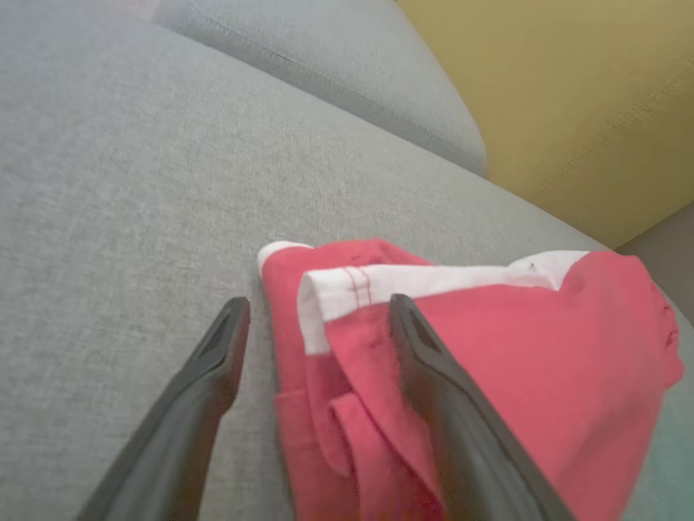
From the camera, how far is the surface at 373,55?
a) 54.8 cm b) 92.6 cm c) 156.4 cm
a

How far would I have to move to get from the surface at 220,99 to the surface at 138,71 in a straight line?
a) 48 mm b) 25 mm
a

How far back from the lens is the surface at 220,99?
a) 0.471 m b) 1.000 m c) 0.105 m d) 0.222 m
d

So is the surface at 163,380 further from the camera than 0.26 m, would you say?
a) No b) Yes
a

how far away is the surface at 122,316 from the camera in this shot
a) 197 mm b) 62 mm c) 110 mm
c

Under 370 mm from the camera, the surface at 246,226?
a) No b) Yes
b

